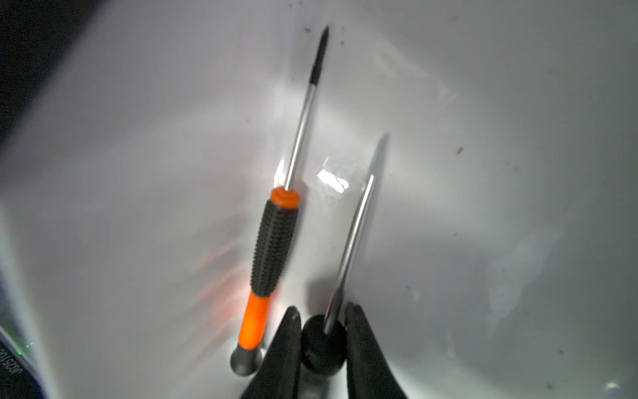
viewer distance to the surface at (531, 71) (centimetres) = 6.2
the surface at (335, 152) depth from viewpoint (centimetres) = 8.1
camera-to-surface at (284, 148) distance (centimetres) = 8.5
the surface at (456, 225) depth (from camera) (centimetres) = 7.7
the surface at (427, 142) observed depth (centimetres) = 7.4
